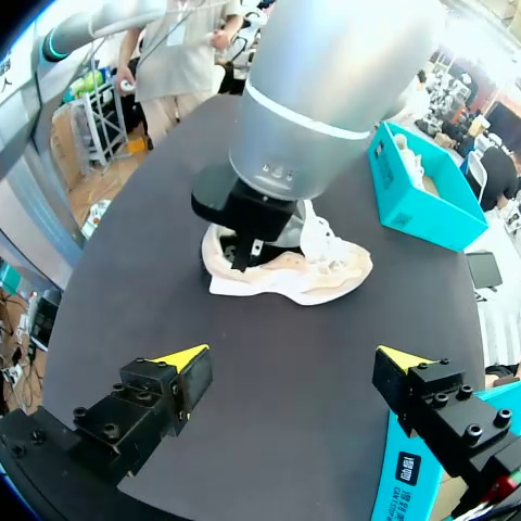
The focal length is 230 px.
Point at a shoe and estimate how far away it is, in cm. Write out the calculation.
Position in the image: (313, 274)
Edges: (212, 278), (349, 243)
Span in the image = √((349 − 212)² + (278 − 243)²) = 141 px
Actual span ≈ 22.3 cm
Distance = focal length × actual span ÷ span in the image = 230 × 22.3 ÷ 141 = 36.4 cm
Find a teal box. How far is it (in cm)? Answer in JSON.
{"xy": [449, 219], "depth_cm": 46.1}
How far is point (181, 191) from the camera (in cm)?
44.4
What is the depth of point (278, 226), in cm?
23.0
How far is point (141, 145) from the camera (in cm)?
150.9
